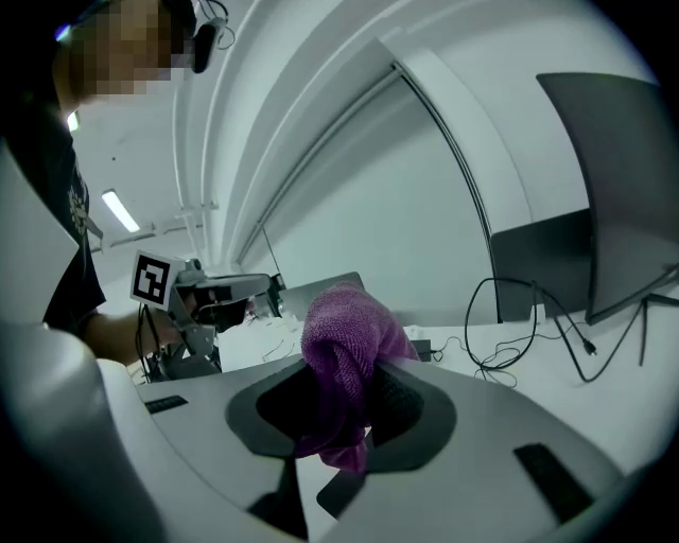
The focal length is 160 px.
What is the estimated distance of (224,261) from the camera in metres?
2.834

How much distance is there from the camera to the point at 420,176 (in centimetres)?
54.7

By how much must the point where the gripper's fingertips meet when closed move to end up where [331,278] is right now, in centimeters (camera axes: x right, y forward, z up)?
(-3.8, 59.4, 2.3)

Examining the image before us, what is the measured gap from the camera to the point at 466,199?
18.57 inches

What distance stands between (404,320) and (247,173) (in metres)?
1.501

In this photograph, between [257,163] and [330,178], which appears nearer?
[330,178]

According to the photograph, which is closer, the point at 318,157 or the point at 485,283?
the point at 485,283

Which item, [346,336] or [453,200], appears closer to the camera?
[346,336]

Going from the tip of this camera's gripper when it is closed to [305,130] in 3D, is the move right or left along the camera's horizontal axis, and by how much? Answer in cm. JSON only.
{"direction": "left", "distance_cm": 18.7}

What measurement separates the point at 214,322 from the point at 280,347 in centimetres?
67.6

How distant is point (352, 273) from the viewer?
2.013 ft

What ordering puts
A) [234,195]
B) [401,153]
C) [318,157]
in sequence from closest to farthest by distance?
[401,153] < [318,157] < [234,195]

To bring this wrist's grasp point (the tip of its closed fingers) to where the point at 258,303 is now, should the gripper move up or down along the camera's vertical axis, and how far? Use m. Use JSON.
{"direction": "down", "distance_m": 0.298}

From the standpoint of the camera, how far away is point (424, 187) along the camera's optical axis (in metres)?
0.553

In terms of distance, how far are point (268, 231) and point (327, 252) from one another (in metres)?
0.855

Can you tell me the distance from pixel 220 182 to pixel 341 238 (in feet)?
4.650

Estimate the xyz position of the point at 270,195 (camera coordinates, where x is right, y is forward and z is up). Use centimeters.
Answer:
(-59.0, 118.2, 62.4)

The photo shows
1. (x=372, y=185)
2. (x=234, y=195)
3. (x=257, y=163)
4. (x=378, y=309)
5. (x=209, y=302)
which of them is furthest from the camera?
(x=234, y=195)

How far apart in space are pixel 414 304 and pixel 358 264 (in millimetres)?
380

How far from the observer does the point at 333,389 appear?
8.1 cm

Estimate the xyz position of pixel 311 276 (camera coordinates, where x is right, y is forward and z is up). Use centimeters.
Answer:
(-24.7, 128.5, -3.9)

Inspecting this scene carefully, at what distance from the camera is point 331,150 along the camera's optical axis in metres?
0.757

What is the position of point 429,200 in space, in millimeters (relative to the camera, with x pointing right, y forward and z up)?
(348, 564, 282)

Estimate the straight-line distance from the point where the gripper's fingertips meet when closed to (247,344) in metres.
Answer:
1.186

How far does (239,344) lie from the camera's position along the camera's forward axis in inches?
40.26

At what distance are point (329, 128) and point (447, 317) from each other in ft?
3.685

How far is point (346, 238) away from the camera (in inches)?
35.95
